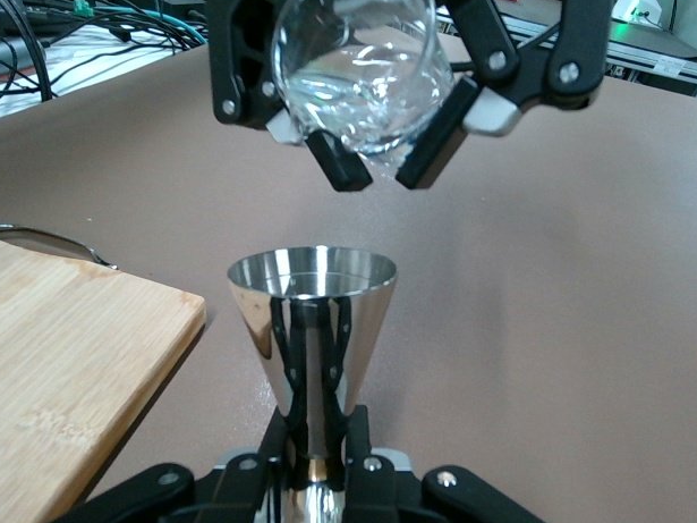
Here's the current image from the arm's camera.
- Judging from the image, how far is the jigger at pixel (309, 317) from the spot at (558, 121)?
- 712 mm
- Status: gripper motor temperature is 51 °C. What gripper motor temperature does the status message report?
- 51 °C
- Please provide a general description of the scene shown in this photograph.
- Two black robotic grippers are positioned over a plain brownish-grey surface, the upper one holding a clear glass vessel and the lower one holding a shiny metal jigger. A light wooden board lies at the left. Dark cables are visible in the upper left background.
- Give me the range from the camera to the spot at (170, 289).
- 254 mm
- Please give distance of the spot at (170, 289) from the spot at (10, 407).
- 92 mm
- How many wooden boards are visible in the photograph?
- One wooden board.
- From this vantage point, how far off is the jigger at pixel (309, 317)?
- 102 mm
